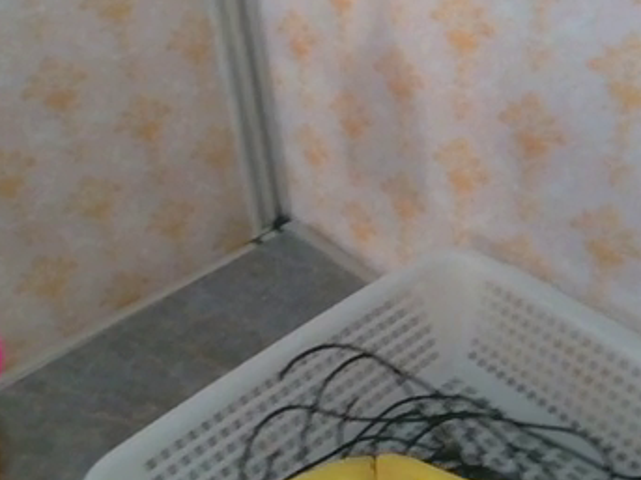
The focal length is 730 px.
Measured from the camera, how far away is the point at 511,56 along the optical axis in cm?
50.0

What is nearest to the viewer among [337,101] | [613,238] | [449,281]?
[613,238]

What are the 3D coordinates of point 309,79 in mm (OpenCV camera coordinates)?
(-10, -160, 726)

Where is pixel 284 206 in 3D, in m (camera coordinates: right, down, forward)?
(-0.041, -0.041, 0.877)

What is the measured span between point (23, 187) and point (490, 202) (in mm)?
432

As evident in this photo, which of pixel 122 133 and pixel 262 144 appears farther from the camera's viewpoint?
pixel 262 144

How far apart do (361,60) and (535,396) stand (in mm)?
322

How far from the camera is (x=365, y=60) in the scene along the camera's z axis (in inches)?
25.09

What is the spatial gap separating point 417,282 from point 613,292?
15.1 cm

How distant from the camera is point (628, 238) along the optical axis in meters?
0.48

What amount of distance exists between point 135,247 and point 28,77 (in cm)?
21.8

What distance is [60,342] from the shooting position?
2.396 feet

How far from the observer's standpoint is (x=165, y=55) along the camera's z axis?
733 millimetres

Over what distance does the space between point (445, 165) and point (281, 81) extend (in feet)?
0.79

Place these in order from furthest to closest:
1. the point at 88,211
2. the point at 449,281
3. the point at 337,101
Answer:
the point at 88,211, the point at 337,101, the point at 449,281

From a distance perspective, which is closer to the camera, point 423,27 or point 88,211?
point 423,27

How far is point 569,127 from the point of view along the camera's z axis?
48.6cm

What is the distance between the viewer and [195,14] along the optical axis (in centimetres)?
73.3

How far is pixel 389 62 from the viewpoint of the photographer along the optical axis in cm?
61.2

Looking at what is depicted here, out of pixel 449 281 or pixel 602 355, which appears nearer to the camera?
pixel 602 355

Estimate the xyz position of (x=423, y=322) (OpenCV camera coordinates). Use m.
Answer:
(0.086, 0.068, 0.603)

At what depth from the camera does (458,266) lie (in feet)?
1.94

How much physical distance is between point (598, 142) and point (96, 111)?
471 mm
